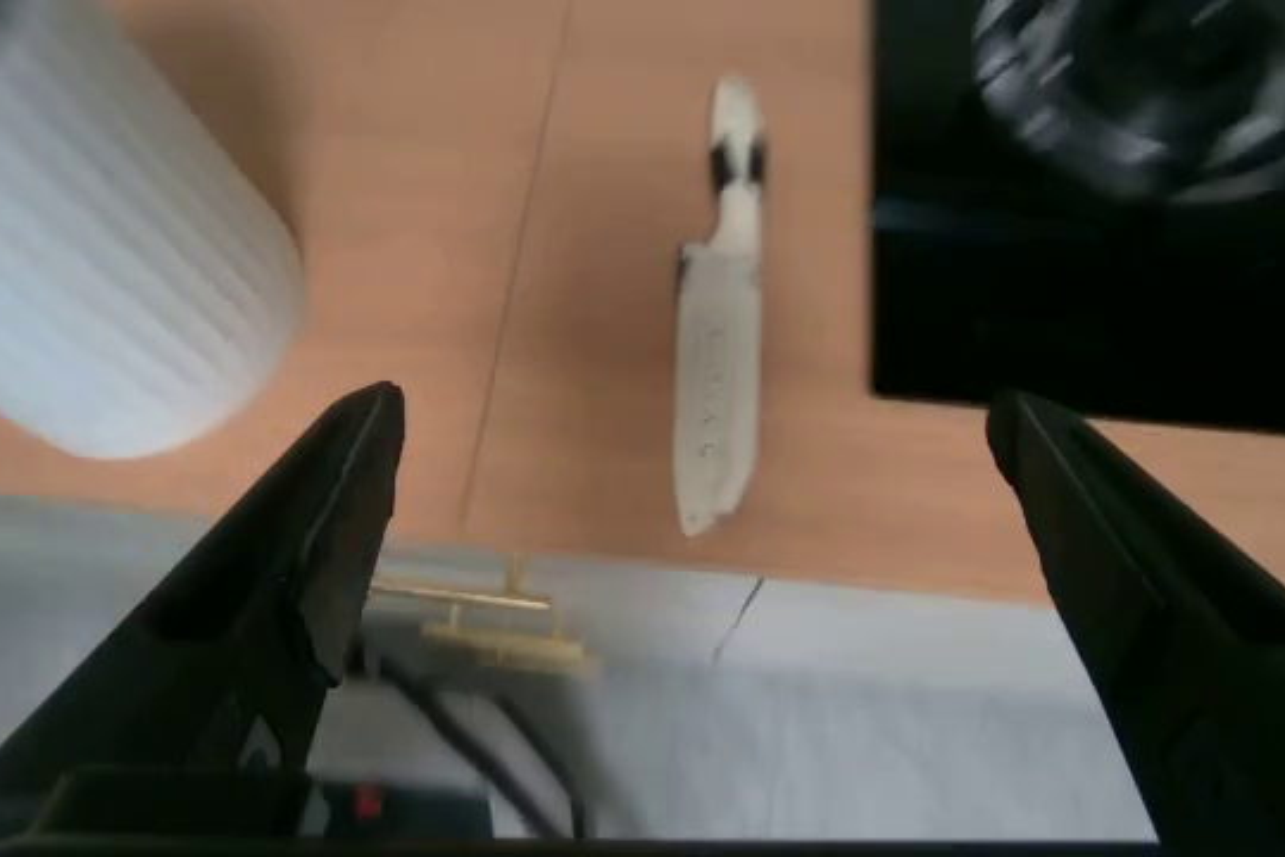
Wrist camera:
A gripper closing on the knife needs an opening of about 4 centimeters.
